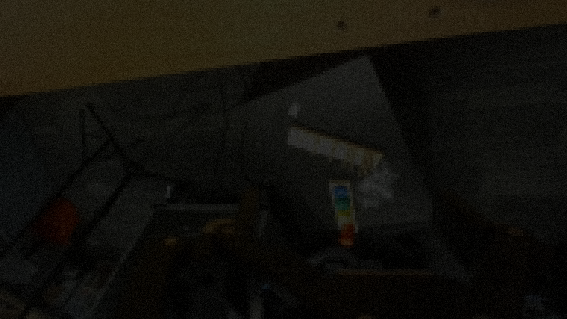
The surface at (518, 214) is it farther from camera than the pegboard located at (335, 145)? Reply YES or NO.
YES
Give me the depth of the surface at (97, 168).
Roughly 1934 mm from the viewpoint.
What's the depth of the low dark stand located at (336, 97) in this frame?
About 650 mm from the camera.
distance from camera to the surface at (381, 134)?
About 687 mm from the camera.
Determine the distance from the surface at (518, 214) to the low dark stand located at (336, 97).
They're about 1216 mm apart.
